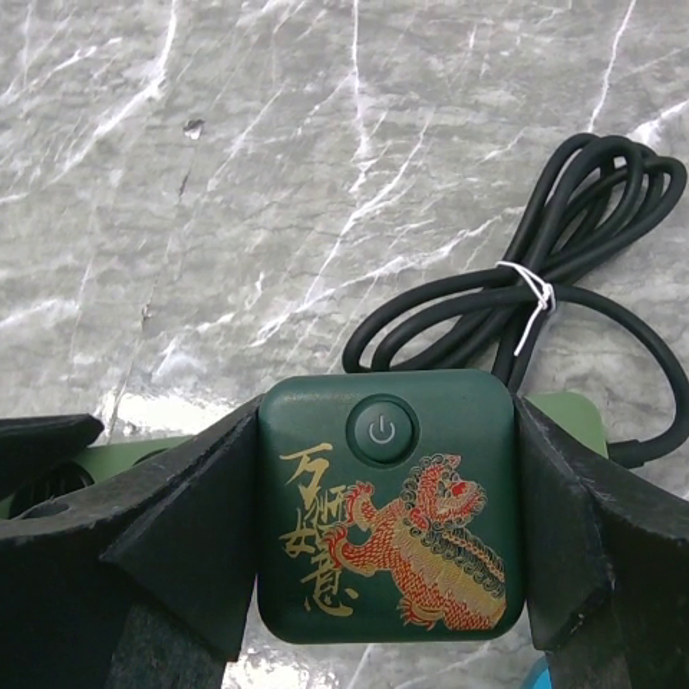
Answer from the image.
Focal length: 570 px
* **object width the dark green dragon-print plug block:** 0.052 m
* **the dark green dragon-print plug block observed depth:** 0.109 m
